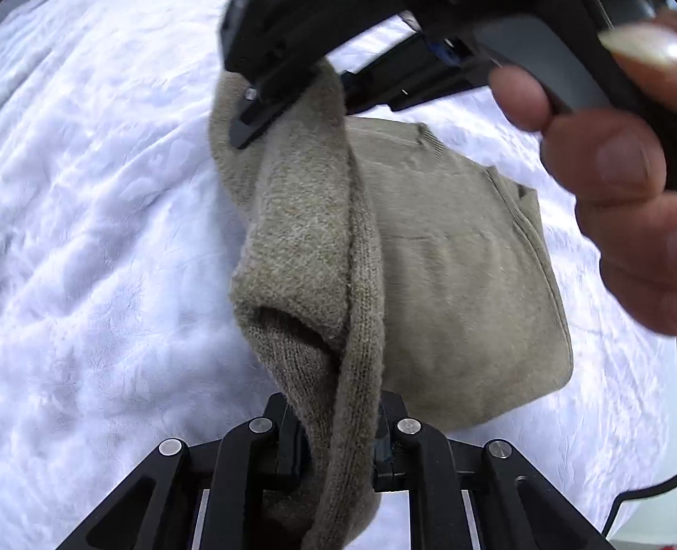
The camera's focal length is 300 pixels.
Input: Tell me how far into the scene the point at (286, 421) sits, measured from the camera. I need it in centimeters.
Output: about 8.2 cm
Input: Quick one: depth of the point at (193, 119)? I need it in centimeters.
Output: about 25.7 cm
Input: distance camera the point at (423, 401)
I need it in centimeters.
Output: about 21.5 cm
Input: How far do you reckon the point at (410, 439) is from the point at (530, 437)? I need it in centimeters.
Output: about 26.7 cm
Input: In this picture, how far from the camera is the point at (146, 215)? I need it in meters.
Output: about 0.220 m
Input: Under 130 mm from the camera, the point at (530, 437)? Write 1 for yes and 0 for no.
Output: 0
